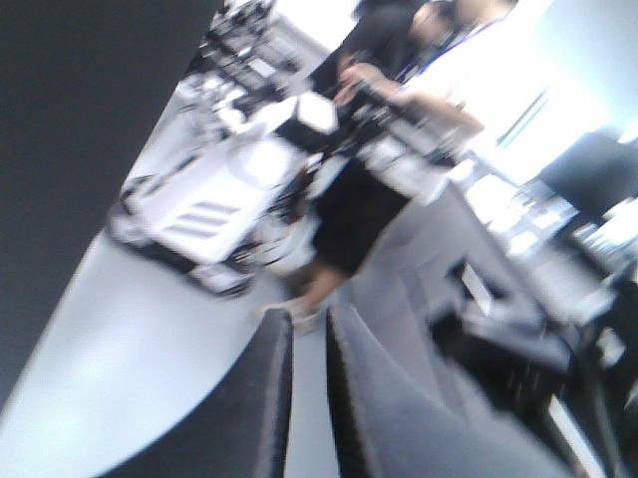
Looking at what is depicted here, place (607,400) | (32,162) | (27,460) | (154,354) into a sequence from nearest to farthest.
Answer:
1. (607,400)
2. (32,162)
3. (27,460)
4. (154,354)

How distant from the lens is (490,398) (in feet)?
0.920

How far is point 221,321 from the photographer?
5.791 feet

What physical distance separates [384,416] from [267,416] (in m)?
0.017

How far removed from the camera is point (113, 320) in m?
1.502

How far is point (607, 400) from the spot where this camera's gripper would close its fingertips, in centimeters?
21.4

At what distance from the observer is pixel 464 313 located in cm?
30.6

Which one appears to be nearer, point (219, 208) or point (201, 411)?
point (201, 411)

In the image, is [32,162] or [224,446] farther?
[32,162]

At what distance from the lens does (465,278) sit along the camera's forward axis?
0.353 meters

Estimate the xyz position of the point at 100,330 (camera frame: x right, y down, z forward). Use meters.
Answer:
(-0.611, 0.333, 1.450)

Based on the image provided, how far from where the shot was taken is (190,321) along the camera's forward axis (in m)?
1.680

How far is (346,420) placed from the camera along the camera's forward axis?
86 mm

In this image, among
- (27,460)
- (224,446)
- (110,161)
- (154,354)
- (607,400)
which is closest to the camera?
(224,446)

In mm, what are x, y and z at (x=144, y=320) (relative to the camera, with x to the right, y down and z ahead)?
(-521, 329, 1564)

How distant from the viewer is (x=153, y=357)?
148.2 centimetres

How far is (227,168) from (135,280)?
489mm

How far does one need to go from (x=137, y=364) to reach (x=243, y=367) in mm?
1480

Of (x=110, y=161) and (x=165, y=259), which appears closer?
(x=110, y=161)

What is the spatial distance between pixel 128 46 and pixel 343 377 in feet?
1.213

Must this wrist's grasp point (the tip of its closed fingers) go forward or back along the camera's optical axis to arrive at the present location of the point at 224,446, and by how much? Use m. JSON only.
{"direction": "back", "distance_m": 0.056}

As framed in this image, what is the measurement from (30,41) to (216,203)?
1.412 meters

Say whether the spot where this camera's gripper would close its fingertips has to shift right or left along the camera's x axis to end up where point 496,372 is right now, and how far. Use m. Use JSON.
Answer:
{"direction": "right", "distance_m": 0.104}

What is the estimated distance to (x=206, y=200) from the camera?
5.574ft

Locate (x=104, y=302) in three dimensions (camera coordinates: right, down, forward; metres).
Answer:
(-0.630, 0.265, 1.524)

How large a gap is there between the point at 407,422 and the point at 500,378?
0.236 m

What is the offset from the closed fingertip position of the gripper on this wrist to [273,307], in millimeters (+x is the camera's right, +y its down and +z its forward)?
(-108, 248, 1385)
